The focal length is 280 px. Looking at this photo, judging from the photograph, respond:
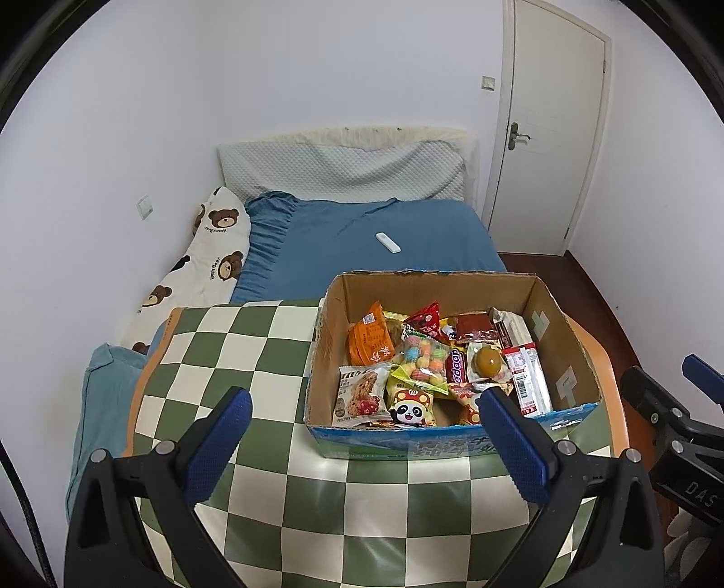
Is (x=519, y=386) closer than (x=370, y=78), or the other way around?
(x=519, y=386)

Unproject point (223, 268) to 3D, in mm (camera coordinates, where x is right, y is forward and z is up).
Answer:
(-585, 1068, 169)

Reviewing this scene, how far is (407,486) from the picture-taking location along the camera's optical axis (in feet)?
0.899

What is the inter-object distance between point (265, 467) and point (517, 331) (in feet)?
1.304

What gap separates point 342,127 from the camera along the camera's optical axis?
1225 mm

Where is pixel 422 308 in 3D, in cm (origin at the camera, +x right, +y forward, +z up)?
(9.5, 43.4, 0.0)

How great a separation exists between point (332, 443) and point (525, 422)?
22.7 cm

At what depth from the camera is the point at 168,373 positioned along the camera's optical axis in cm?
39.9

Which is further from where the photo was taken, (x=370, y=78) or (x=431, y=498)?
(x=370, y=78)

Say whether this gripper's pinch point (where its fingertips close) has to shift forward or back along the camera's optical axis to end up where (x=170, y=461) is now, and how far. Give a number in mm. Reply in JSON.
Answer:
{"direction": "back", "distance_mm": 74}

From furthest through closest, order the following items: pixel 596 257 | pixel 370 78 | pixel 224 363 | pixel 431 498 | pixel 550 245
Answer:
pixel 550 245 > pixel 596 257 > pixel 370 78 > pixel 224 363 > pixel 431 498

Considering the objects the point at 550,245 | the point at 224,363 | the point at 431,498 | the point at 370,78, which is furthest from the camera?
the point at 550,245

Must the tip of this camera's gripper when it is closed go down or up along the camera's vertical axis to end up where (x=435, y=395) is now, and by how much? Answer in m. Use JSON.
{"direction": "down", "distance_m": 0.075}

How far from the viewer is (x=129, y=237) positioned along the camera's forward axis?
2.470 feet

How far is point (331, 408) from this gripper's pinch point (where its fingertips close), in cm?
21.9

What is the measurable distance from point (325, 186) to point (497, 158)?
1042 millimetres

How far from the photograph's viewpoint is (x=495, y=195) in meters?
1.548

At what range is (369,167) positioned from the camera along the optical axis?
1.351 metres

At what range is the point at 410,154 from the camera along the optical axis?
1.296 metres

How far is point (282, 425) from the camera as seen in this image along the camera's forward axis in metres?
0.341

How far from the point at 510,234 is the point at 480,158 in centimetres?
65.7

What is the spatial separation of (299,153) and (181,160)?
0.631 meters

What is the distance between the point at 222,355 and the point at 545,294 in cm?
51.6

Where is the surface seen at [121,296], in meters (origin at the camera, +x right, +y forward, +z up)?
(-0.872, 0.734, 0.043)

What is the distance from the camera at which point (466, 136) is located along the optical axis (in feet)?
4.040

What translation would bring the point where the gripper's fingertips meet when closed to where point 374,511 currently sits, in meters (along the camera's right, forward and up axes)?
(0.015, 0.130, -0.200)

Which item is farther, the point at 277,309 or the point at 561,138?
the point at 561,138
